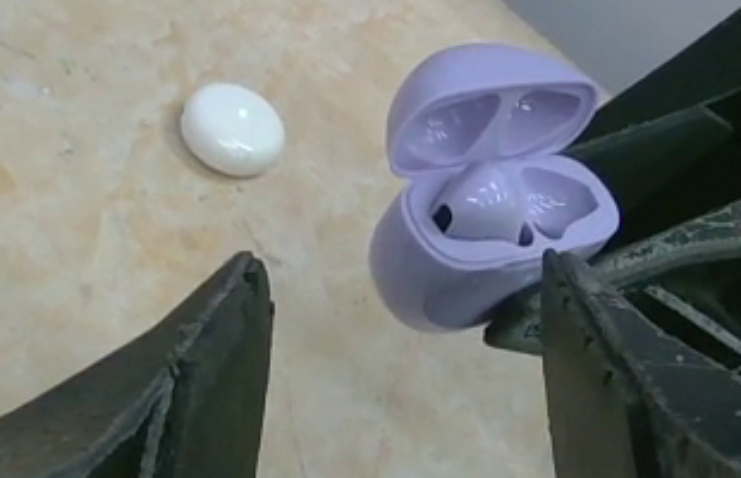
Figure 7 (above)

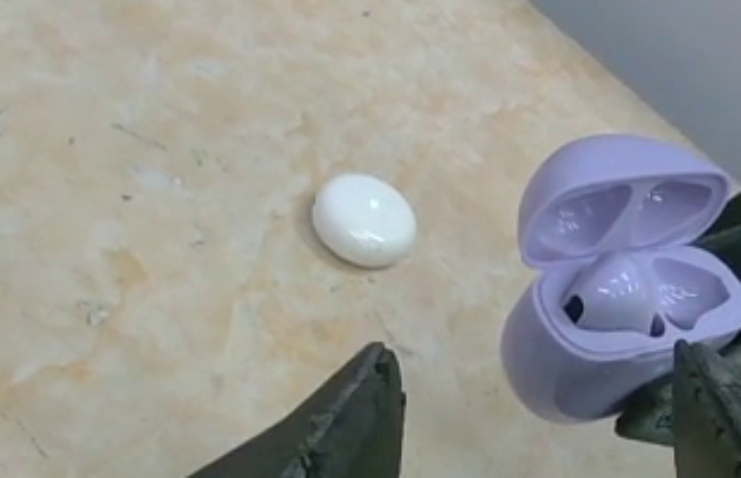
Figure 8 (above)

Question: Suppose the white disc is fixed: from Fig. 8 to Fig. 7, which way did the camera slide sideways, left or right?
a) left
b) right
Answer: b)

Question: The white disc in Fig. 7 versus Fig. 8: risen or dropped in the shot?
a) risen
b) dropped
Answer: a)

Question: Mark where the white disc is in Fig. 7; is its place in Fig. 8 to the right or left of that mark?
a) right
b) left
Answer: a)

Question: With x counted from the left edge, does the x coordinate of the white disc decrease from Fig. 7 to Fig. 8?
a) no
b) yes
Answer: a)

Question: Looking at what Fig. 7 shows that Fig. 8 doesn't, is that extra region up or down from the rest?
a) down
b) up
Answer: a)

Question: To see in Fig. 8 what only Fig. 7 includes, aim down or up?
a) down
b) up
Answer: a)

